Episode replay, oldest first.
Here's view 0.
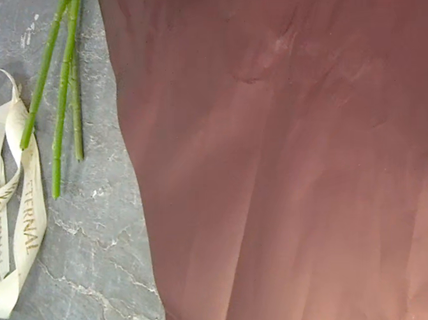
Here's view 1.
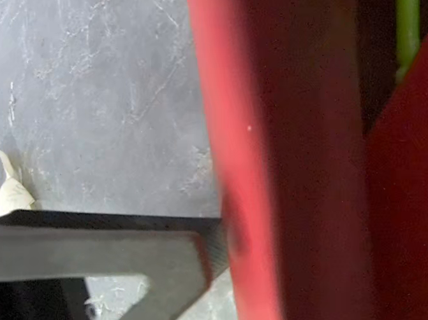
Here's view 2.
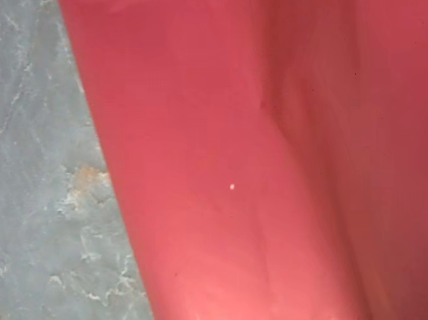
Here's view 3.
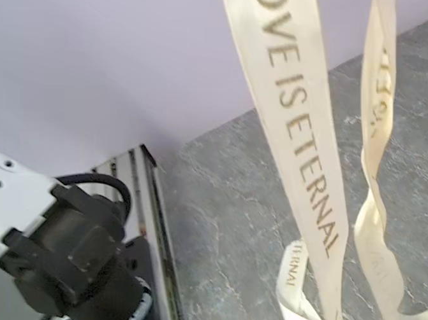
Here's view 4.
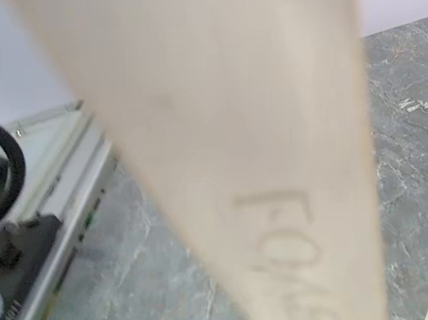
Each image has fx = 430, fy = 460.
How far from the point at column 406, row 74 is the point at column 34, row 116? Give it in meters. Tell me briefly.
Close to 0.463 m.
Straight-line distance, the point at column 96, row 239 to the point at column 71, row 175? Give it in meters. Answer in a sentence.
It's about 0.114 m.
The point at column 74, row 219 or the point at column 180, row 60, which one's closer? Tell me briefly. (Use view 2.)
the point at column 180, row 60
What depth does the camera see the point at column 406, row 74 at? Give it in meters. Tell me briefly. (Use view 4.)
About 0.366 m from the camera.
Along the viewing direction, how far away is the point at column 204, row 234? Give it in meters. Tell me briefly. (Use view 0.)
Depth: 0.285 m.
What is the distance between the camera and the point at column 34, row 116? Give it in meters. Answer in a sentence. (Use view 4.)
The point at column 34, row 116 sits about 0.630 m away.
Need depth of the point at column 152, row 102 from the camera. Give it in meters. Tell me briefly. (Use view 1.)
Roughly 0.216 m.
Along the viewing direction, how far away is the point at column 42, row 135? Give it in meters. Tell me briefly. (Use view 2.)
Somewhere near 0.188 m.
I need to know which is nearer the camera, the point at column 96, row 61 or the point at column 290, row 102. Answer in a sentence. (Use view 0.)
The point at column 290, row 102 is nearer.
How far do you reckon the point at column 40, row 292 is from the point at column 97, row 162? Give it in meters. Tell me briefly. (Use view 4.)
~0.146 m
